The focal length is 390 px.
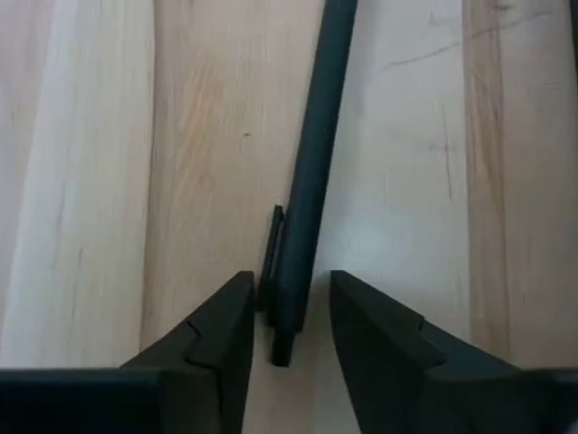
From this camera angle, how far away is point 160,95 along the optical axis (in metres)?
0.11

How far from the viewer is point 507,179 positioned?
0.12 meters

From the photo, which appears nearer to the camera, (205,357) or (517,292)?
(205,357)

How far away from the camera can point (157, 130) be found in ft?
0.37

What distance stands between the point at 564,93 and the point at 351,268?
83mm

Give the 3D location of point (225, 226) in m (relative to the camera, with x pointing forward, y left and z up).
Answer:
(0.110, 0.018, -0.003)

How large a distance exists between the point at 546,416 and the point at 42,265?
0.12 m

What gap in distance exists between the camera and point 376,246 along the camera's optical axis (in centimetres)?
11.2

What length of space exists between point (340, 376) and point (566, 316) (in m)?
0.07

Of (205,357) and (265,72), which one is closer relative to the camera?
(205,357)

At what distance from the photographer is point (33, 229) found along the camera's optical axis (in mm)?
106

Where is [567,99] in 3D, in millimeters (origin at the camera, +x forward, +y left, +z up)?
(122, -82, 35)

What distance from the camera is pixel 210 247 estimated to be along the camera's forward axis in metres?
0.11

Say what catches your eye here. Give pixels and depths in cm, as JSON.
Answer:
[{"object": "dark pen", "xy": [313, 157], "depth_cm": 11.0}]

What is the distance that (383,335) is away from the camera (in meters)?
0.07

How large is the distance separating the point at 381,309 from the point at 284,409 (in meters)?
0.04

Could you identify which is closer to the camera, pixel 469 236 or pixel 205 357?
pixel 205 357

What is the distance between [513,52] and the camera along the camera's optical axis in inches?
4.84
